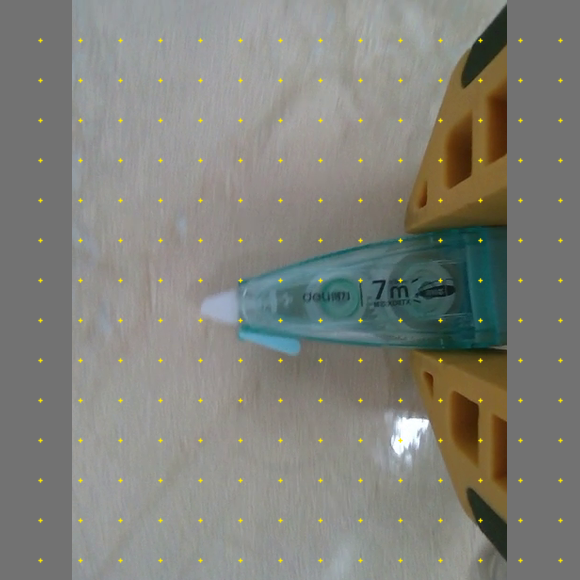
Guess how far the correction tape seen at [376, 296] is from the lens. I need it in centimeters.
8 cm or so.

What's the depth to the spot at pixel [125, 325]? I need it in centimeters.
I'd say 9 cm.

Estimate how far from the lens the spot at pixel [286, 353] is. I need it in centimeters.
9 cm from the camera.

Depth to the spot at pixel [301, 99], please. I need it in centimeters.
It's about 10 cm away.

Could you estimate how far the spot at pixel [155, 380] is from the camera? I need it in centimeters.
It's 9 cm away.

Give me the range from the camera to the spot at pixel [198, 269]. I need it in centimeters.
9 cm from the camera.

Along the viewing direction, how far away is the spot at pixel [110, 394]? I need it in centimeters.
The spot at pixel [110, 394] sits about 9 cm away.

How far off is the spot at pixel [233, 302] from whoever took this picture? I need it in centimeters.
Looks like 9 cm.

